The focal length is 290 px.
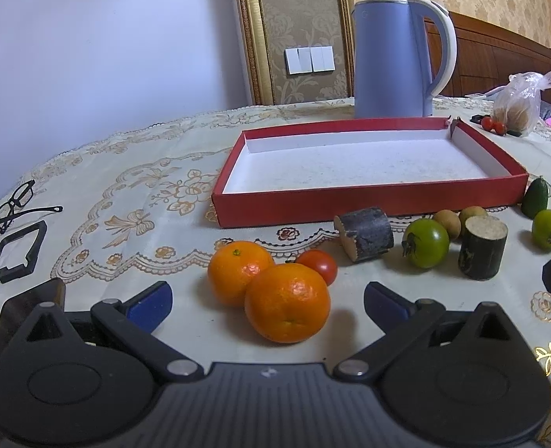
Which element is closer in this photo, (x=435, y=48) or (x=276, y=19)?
(x=276, y=19)

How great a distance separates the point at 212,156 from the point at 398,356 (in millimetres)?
397

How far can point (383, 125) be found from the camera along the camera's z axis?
371 millimetres

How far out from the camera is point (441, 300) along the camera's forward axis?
15.9 cm

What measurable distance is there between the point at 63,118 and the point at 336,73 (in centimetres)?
99.9

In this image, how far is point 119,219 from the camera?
29.1 cm

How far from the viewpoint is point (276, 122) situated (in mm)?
531

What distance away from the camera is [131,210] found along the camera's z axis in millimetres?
305

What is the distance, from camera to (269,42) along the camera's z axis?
0.811 m

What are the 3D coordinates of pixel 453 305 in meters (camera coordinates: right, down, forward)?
(0.112, 0.052, 0.153)

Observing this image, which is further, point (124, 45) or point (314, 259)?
point (124, 45)

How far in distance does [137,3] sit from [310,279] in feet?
3.444

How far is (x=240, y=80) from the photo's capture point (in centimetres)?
92.7

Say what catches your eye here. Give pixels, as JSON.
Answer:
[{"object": "empty red cardboard tray", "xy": [371, 202]}, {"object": "lace-patterned tablecloth", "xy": [120, 200]}]

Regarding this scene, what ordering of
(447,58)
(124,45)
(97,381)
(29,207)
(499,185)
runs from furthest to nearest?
(124,45)
(29,207)
(447,58)
(499,185)
(97,381)

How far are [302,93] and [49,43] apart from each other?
94.9 centimetres

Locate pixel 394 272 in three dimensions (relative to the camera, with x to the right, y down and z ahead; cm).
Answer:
(8.1, 3.4, 18.7)

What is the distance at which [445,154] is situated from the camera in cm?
33.2
